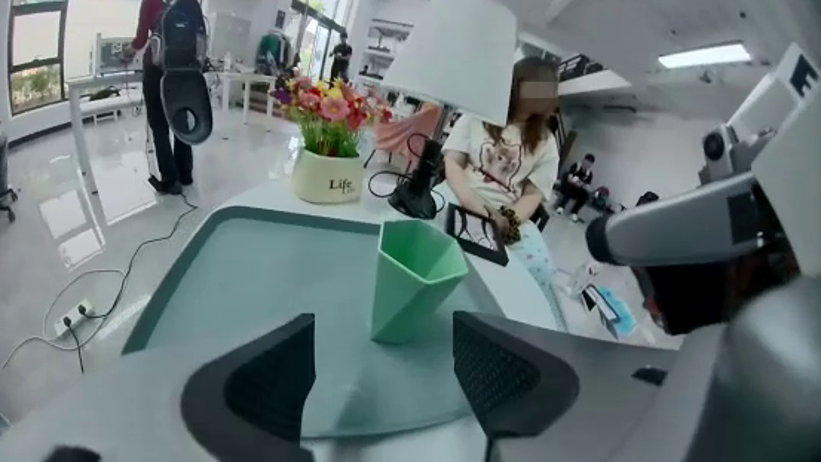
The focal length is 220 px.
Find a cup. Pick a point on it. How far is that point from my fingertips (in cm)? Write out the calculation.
Where the fingertips would meet: at (398, 309), depth ≈ 11.0 cm
Cup: at (413, 280), depth ≈ 12.7 cm
Ahead = object depth - fingertip depth = 12.7 - 11.0 = 1.7 cm
Right of the fingertips ≈ 1.0 cm
Down from the fingertips ≈ -1.1 cm
Total distance = sqrt(ahead^2 + right^2 + down^2) = sqrt(1.7^2 + 1.0^2 + (-1.1)^2) = 2.3 cm
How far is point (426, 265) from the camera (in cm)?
18.4
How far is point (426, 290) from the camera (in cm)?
12.8
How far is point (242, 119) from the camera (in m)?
3.047
